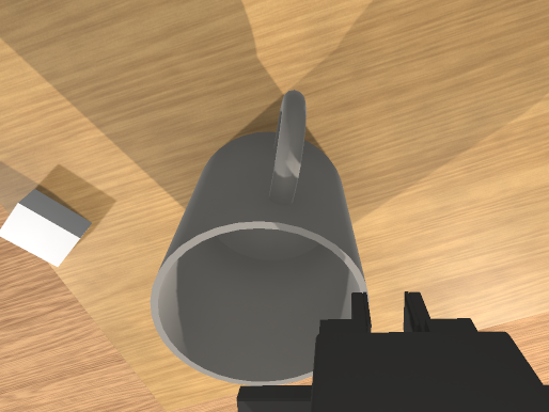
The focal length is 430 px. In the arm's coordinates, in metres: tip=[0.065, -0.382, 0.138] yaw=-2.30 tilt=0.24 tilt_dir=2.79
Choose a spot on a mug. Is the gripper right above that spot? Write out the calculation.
Mug: pixel (259, 275)
Where the gripper would land: (351, 187)
Offset right in the picture ≈ -0.061 m
Offset up in the picture ≈ -0.048 m
Picture right, in the arm's axes = (cos(yaw), sin(yaw)) = (cos(-2.30), sin(-2.30)) = (-0.666, -0.746)
Picture up, in the arm's axes = (-sin(yaw), cos(yaw)) = (0.746, -0.666)
Move = offset right * picture right + offset up * picture up = -0.061 * (-0.666, -0.746) + (-0.048) * (0.746, -0.666) = (0.005, 0.077) m
Goal = tip + move = (0.065, -0.382) + (0.005, 0.077) = (0.070, -0.305) m
Length of the move = sqrt(0.005^2 + 0.077^2) = 0.077 m
Lined up (within 0.02 m)? 0.077 >= 0.02, so no
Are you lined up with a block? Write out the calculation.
Block: pixel (44, 227)
Where the gripper would land: (351, 187)
Offset right in the picture ≈ -0.179 m
Offset up in the picture ≈ -0.006 m
Picture right, in the arm's axes = (cos(yaw), sin(yaw)) = (cos(-2.30), sin(-2.30)) = (-0.666, -0.746)
Picture up, in the arm's axes = (-sin(yaw), cos(yaw)) = (0.746, -0.666)
Move = offset right * picture right + offset up * picture up = -0.179 * (-0.666, -0.746) + (-0.006) * (0.746, -0.666) = (0.115, 0.138) m
Goal = tip + move = (0.065, -0.382) + (0.115, 0.138) = (0.180, -0.244) m
Length of the move = sqrt(0.115^2 + 0.138^2) = 0.180 m
Lined up (within 0.02 m)? 0.180 >= 0.02, so no
